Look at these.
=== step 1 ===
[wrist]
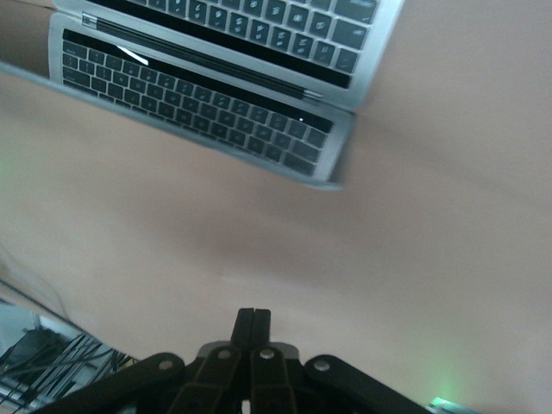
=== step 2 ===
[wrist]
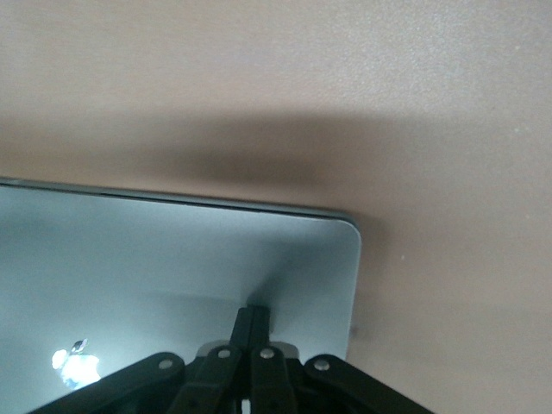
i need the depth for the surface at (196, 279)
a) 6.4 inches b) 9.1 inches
a)
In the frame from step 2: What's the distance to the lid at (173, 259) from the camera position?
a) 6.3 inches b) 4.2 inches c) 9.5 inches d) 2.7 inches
a)
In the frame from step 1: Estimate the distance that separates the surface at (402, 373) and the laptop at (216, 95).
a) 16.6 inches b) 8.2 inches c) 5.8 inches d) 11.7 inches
a)
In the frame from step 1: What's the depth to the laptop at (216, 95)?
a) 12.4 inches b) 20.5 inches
a)
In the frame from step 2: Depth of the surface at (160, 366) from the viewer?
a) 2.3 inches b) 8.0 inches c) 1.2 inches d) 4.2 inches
d)
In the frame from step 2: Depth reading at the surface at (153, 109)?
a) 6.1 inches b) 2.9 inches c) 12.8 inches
a)
